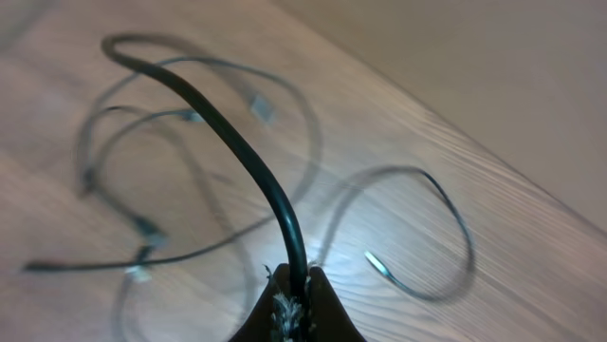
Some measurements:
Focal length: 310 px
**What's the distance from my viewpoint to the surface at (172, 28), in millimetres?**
426 mm.

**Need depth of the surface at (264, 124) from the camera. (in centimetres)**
42.5 cm.

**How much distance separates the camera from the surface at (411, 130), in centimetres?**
46.0 cm.

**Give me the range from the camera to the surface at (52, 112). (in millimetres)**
383 mm.

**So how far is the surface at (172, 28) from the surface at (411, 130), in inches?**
14.6 in.

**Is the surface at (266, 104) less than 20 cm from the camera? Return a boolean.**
False

